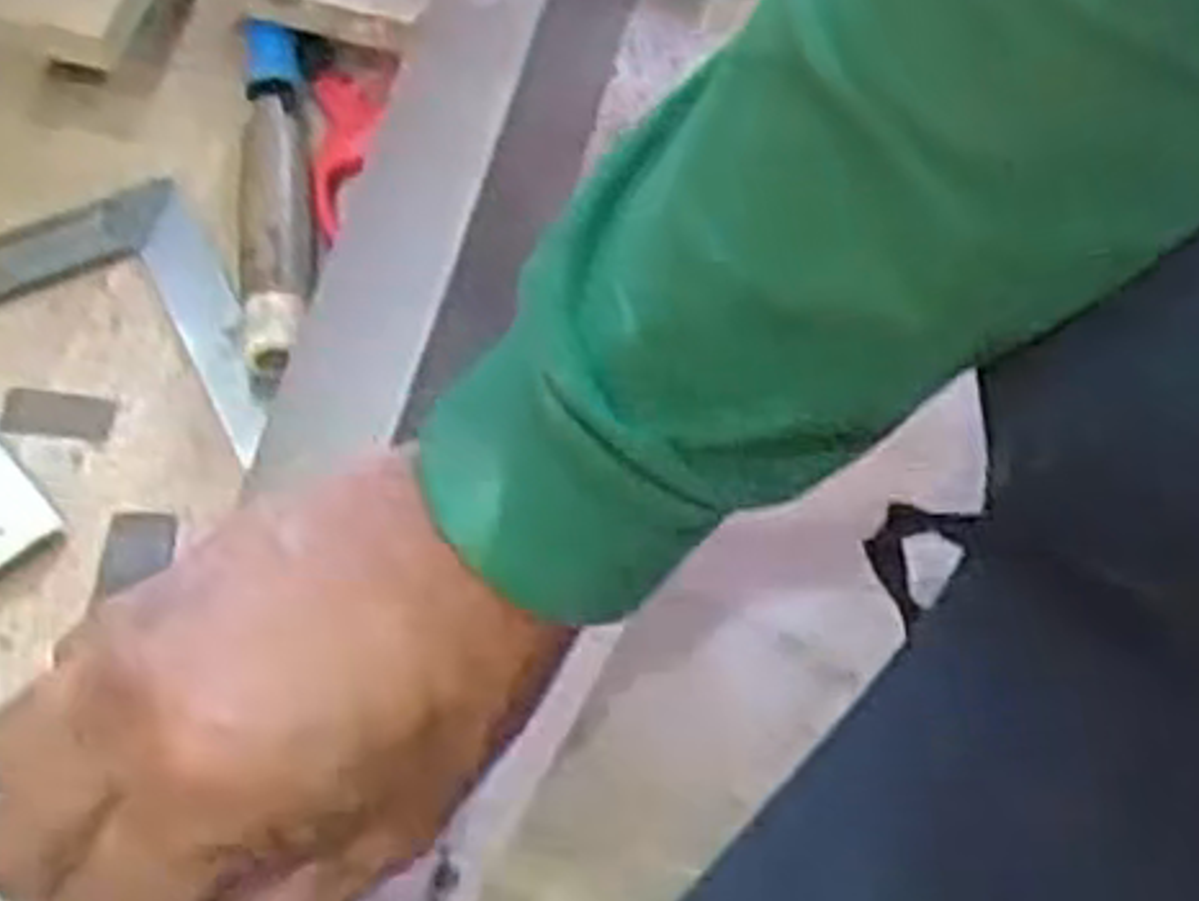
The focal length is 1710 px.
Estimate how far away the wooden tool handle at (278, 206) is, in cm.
68.5
